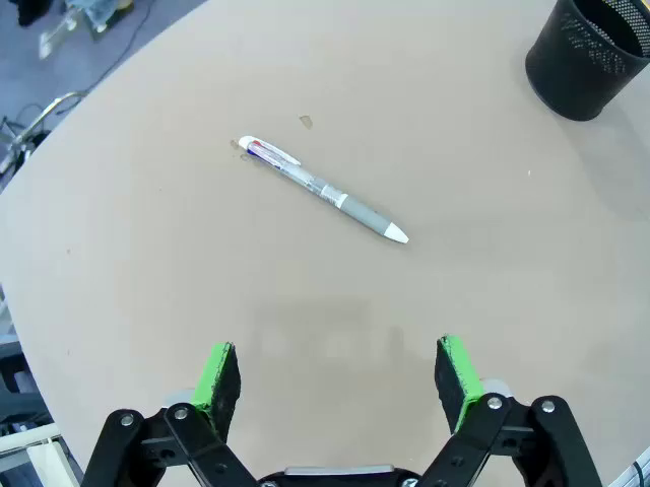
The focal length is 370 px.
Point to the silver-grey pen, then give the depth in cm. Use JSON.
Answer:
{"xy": [323, 189], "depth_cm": 24.7}

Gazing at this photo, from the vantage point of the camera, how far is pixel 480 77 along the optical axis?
0.813 ft

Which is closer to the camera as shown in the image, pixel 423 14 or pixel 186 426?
pixel 186 426

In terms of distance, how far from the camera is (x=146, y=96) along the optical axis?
0.287 meters

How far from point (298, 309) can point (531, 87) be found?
250mm

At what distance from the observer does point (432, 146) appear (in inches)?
9.75

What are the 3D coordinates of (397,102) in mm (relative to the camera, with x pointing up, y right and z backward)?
(108, 54, -254)

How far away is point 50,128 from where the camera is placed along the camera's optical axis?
1.341 m

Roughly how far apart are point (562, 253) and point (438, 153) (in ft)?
0.381

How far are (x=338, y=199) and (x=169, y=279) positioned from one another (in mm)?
142

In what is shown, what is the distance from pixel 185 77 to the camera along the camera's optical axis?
0.929ft

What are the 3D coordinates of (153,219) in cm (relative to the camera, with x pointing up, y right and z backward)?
(2.3, -13.6, -27.2)

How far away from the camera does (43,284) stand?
285 mm

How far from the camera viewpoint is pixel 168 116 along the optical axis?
281mm

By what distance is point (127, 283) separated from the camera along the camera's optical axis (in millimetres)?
270

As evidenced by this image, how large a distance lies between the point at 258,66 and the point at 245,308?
0.634ft

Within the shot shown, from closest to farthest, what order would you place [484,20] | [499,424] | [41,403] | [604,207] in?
[499,424] < [604,207] < [484,20] < [41,403]

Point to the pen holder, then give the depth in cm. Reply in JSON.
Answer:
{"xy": [594, 56], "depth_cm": 16.3}

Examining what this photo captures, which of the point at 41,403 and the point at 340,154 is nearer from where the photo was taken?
the point at 340,154
